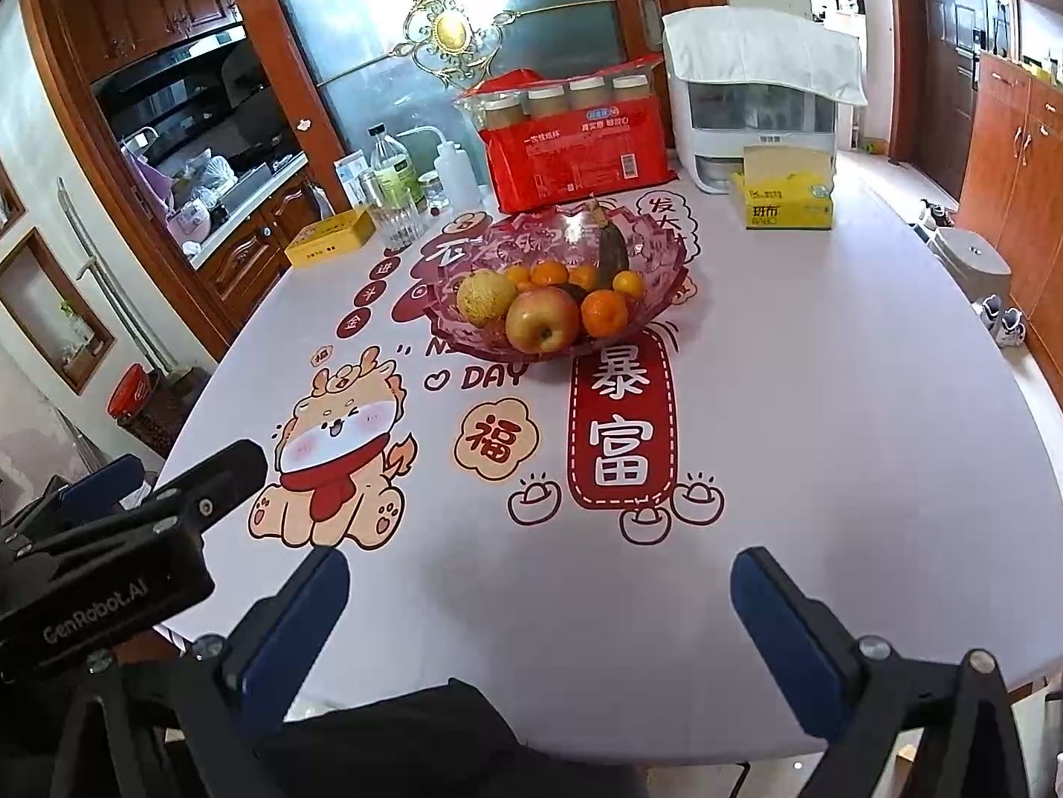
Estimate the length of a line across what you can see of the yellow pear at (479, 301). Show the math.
Actual size ≈ 5.7 cm
Opposite edges: (467, 321), (498, 272)
Size in pixels = sqrt((498 - 467)^2 + (321 - 272)^2) = 58 px
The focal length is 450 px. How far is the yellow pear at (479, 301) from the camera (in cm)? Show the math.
Distance = focal length * actual size / size in pixels = 450 * 5.7 / 58 = 44.2 cm
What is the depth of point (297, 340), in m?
0.627
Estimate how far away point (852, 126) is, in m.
2.104
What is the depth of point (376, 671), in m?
0.305
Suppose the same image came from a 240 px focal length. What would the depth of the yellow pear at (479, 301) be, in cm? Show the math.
Distance = focal length * actual size / size in pixels = 240 * 5.7 / 58 = 23.6 cm
